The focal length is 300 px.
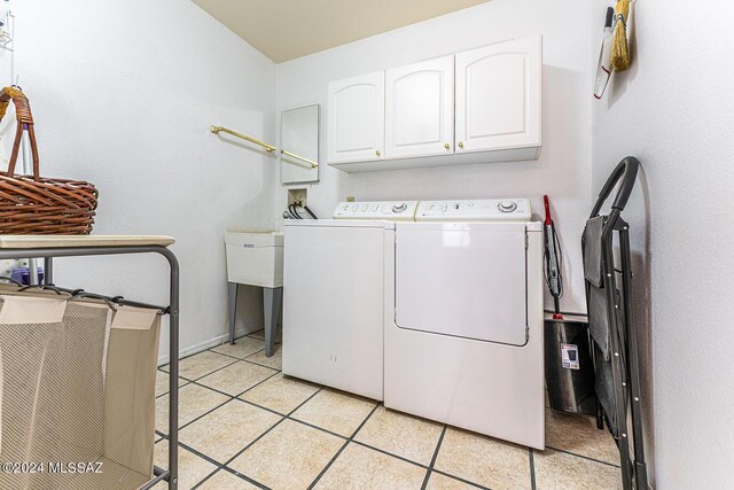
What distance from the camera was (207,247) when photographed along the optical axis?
7.23ft

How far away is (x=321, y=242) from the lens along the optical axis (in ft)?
5.70

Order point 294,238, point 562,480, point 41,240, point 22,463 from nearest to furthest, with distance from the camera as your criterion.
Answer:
point 41,240 < point 22,463 < point 562,480 < point 294,238

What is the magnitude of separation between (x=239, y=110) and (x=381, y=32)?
1.27 m

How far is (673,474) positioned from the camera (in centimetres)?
83

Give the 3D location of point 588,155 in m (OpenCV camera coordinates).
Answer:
(1.31, -0.53, 1.77)

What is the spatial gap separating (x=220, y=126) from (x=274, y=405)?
195cm

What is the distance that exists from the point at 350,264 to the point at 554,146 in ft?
4.73

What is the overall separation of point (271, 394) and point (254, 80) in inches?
95.6

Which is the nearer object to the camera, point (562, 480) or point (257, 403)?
point (562, 480)

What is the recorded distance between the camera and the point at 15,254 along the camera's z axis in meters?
0.56

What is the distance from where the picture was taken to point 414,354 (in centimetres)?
147

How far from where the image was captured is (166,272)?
1950 millimetres

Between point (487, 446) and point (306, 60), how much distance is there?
302 cm

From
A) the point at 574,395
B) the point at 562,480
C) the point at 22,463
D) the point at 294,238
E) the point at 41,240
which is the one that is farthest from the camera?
the point at 294,238

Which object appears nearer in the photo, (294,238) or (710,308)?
(710,308)

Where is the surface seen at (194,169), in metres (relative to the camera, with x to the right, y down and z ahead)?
(-1.21, -0.53, 2.10)

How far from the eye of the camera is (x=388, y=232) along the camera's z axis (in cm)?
155

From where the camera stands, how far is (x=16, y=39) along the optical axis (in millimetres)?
1317

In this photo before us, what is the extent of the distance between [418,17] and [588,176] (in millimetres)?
1570

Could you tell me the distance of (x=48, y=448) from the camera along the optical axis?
79 centimetres

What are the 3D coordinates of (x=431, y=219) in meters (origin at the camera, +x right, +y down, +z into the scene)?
(0.38, -0.15, 1.77)
